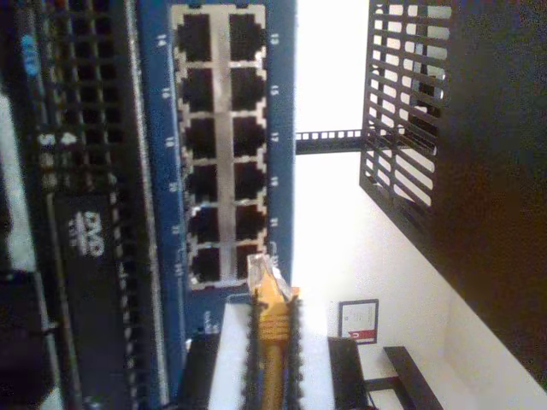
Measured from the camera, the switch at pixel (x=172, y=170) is 15.6 centimeters away.
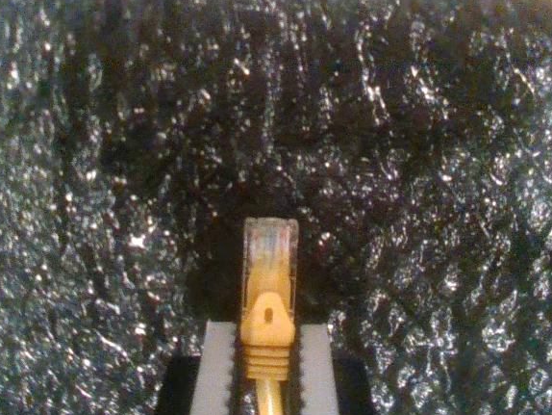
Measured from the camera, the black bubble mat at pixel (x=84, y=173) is 13.5 centimeters away.
